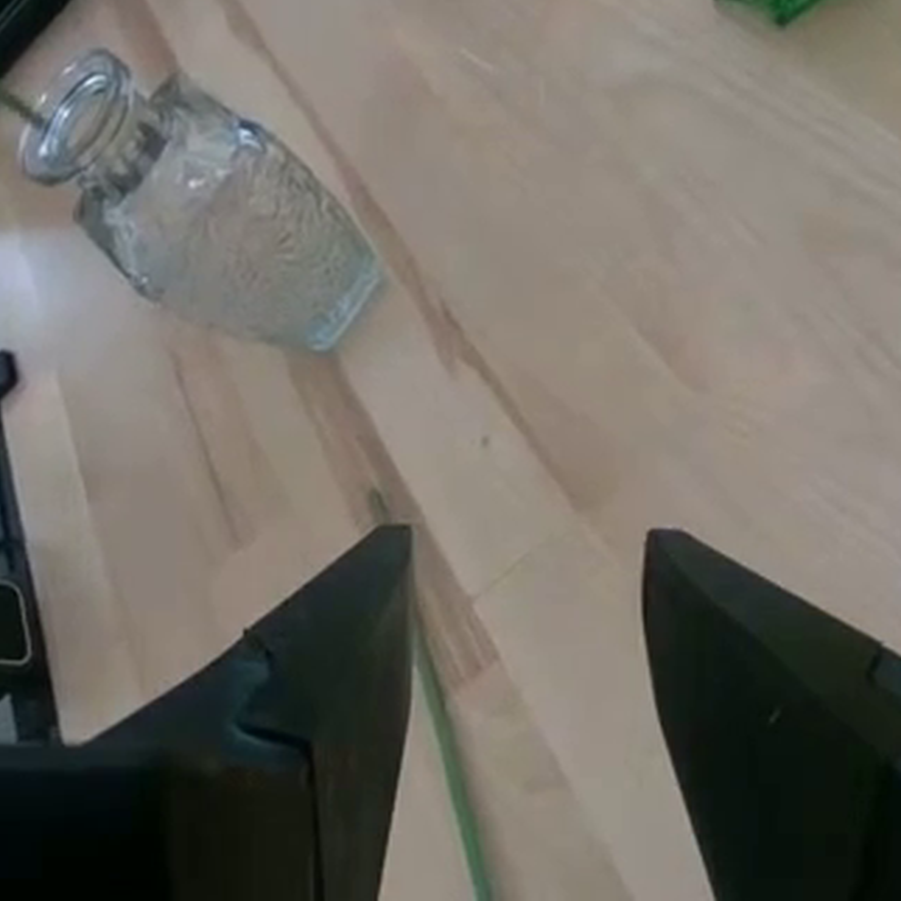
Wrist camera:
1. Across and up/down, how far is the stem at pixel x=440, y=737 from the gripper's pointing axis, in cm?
The alignment correction needed for the stem at pixel x=440, y=737 in the gripper frame is 1.3 centimetres left and 13.7 centimetres down.
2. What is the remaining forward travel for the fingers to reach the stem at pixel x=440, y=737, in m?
0.126 metres from the fingertips.
